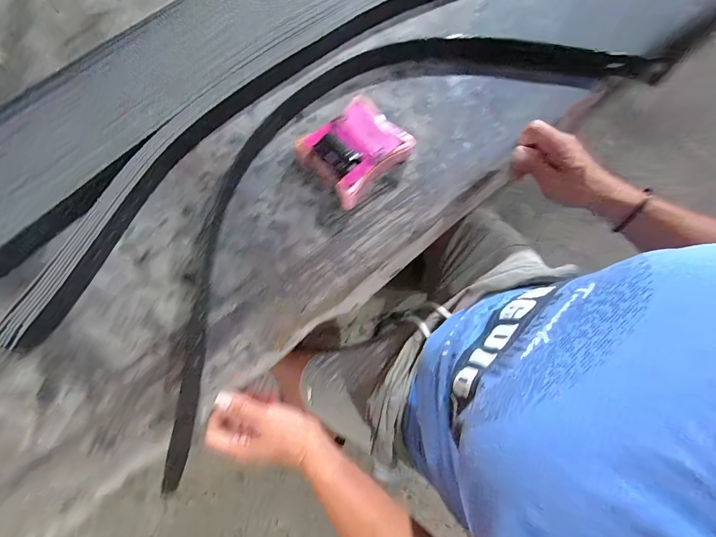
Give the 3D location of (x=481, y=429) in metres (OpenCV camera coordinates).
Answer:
(0.084, 0.109, 0.243)

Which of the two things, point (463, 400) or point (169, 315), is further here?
point (169, 315)

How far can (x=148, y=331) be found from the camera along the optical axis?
15.95 inches

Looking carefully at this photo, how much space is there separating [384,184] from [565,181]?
211mm

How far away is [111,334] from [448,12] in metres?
0.673

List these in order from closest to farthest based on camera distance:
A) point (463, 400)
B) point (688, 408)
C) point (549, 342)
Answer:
point (688, 408), point (549, 342), point (463, 400)

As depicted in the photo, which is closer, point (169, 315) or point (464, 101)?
point (169, 315)

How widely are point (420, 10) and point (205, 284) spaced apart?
547 mm

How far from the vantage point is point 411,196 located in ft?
1.547

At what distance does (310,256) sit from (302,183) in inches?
3.92

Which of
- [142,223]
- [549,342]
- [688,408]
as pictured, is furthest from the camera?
[142,223]

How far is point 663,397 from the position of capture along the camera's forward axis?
178 millimetres

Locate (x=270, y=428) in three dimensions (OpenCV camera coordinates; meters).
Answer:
(-0.095, 0.174, 0.390)

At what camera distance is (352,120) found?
45.7 cm

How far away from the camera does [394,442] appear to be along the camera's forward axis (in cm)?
50.5

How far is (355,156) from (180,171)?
0.243 m

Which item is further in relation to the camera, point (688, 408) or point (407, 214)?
point (407, 214)

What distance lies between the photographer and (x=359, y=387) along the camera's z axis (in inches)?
22.28

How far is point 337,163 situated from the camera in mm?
453

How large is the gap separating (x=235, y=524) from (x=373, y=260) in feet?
3.445

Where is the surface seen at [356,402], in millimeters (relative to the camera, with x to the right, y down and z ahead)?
(-3, 208, 557)

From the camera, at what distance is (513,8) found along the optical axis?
638mm

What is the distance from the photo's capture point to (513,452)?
0.209m
